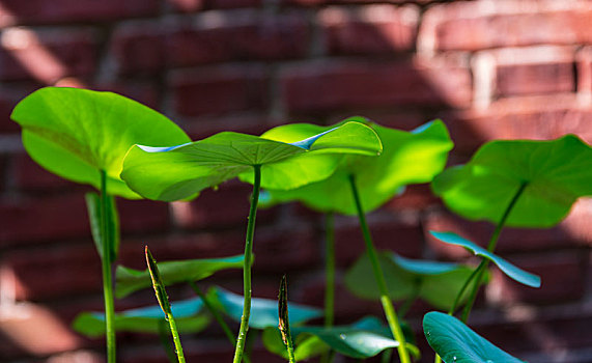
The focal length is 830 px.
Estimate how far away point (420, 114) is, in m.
0.879
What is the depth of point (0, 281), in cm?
86.1
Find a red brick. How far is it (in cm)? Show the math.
Pixel: (209, 42)
Edges: (112, 50), (307, 33)
Size in pixels = √((307 - 112)² + (50 - 33)²) = 196 px
Real size ≈ 20.7 cm
Distance from the camera = focal length × real size / size in pixels = 830 × 20.7 / 196 = 87.7 cm
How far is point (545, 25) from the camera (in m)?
0.872
